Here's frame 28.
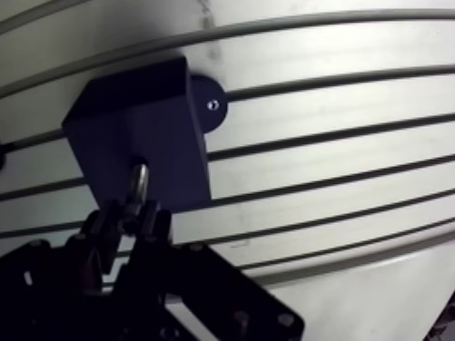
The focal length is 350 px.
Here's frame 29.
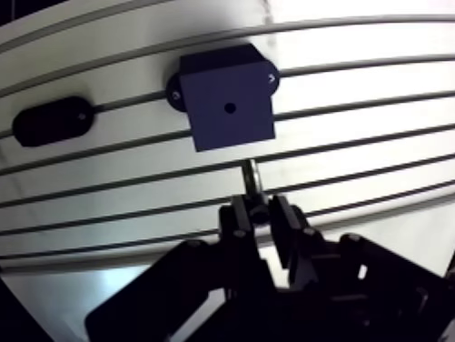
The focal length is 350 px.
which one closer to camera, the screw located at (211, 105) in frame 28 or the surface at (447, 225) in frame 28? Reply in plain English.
Closer: the screw located at (211, 105) in frame 28
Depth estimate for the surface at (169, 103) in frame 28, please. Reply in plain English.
I'd estimate 18.2 centimetres.
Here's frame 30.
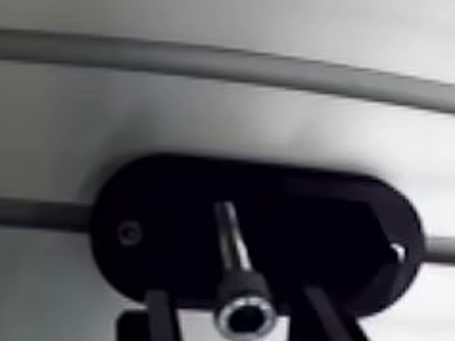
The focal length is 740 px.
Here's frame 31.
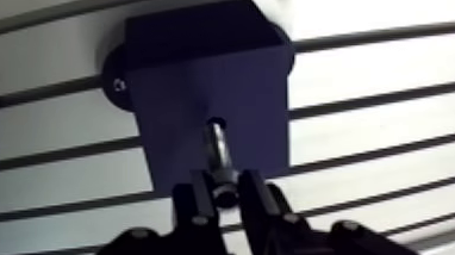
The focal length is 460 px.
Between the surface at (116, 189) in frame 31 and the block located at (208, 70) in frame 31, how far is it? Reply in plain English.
Best guess: 15.6 centimetres.
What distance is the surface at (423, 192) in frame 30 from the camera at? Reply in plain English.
Close to 23.5 centimetres.
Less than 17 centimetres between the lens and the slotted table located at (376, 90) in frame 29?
No.
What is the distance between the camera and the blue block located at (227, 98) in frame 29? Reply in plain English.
Around 29.4 centimetres.
